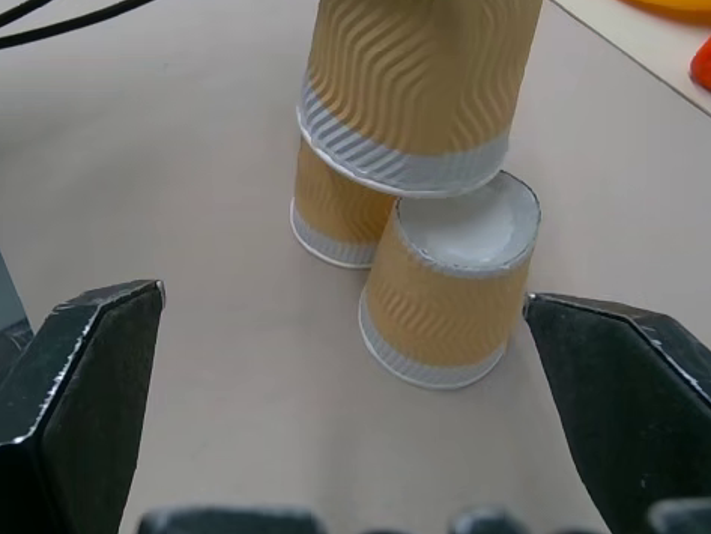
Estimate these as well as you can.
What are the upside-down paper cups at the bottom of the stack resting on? A plain, light-coloured surface
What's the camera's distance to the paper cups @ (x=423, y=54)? 0.167 m
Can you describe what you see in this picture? Your dark gripper jaws are open in front of a small stack of brown and white paper cups turned upside down on a pale surface, with bits of orange and red objects at the top right.
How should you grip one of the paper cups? Close your jaws gently around its sides so the thin paper doesn't get crushed.
